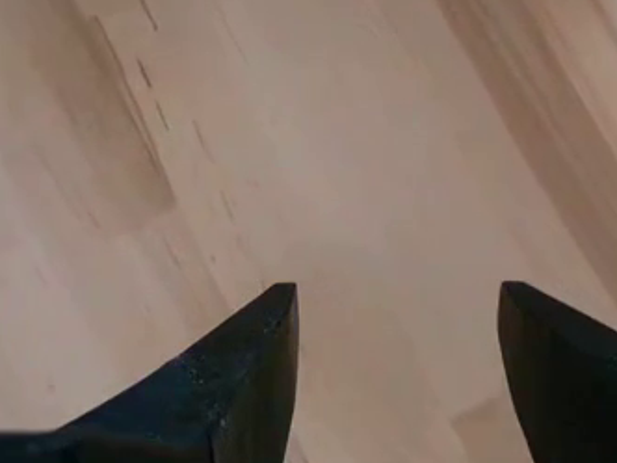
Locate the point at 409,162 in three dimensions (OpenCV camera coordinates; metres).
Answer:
(0.035, -0.024, 0.204)

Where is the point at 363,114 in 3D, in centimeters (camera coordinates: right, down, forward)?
(1.9, -4.0, 20.6)

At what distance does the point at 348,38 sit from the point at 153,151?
0.255 ft

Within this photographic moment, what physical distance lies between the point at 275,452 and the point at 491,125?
0.150m

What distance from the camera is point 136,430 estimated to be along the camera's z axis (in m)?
0.060

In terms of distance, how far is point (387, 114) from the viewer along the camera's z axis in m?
0.205

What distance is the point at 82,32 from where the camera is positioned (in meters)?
0.212

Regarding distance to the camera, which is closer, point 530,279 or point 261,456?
point 261,456

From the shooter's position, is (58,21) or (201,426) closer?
(201,426)

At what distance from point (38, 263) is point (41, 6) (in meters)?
0.090

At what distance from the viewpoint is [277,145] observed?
206mm

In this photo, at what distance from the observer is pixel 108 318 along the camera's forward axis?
20.5 cm

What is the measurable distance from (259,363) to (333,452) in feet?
0.443

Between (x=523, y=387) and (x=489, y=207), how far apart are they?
4.56 inches

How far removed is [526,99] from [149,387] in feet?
0.576

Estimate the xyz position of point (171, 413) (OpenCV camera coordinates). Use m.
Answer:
(-0.014, 0.018, 0.063)

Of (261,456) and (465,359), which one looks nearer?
(261,456)

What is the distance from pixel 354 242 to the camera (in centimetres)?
20.3

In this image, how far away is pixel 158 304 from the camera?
204 millimetres

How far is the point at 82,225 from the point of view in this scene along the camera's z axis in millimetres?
208

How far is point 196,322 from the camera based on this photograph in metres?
0.204
